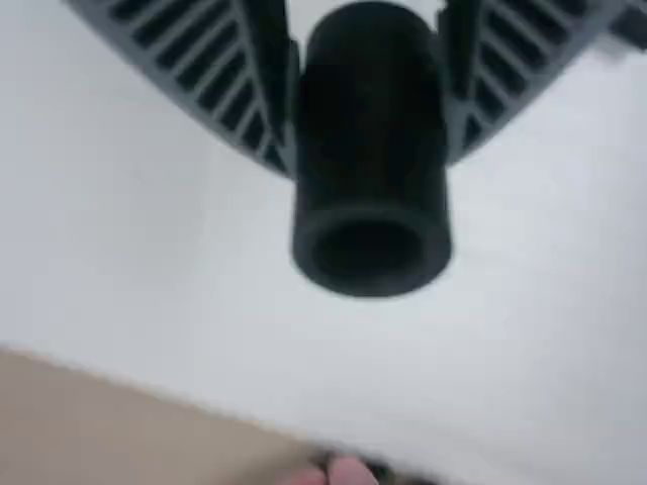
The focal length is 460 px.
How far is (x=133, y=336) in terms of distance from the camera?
31.6 centimetres

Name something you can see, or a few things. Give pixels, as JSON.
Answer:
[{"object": "black sleeve", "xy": [371, 162]}]
